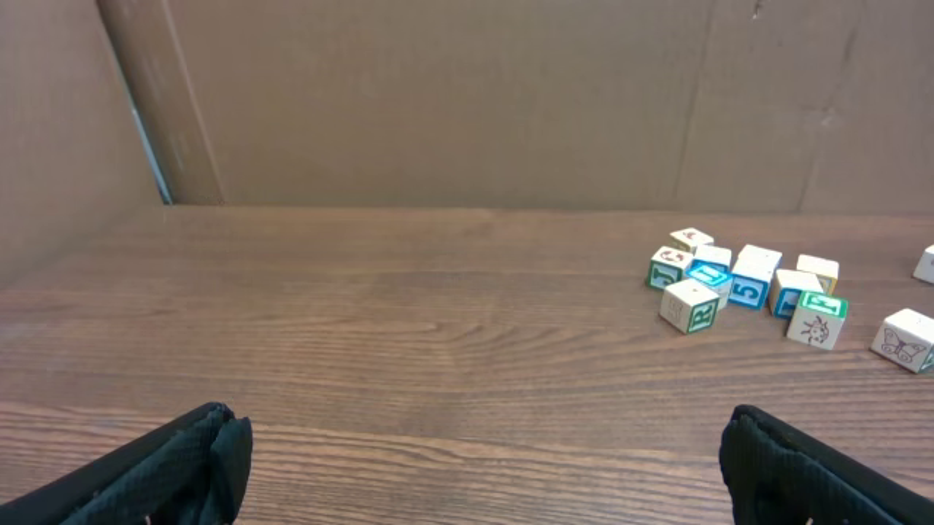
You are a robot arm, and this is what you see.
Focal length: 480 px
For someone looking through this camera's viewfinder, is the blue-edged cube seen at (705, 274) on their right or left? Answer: right
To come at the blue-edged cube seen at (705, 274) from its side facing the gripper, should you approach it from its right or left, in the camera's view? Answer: left
